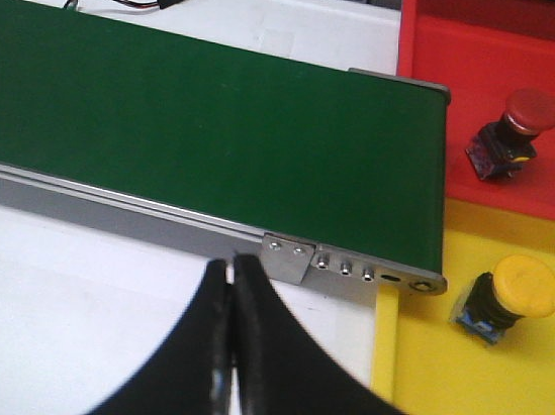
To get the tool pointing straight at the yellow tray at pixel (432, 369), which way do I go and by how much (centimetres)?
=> 13.2cm to the right and 17.8cm down in the end effector's frame.
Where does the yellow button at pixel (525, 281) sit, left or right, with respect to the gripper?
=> Right.
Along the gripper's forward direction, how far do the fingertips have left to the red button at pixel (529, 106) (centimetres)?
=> Close to 25.7cm.
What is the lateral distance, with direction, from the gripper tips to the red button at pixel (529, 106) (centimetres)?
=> About 21.2cm to the right.
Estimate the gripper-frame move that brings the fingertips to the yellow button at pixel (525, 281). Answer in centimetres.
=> The hand-frame displacement from the fingertips to the yellow button at pixel (525, 281) is 17.0cm to the right, 9.9cm down and 15.5cm forward.
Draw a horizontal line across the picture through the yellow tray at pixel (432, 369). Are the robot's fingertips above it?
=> Yes.
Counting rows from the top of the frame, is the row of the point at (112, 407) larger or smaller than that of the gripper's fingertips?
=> The row number is larger for the point at (112, 407).
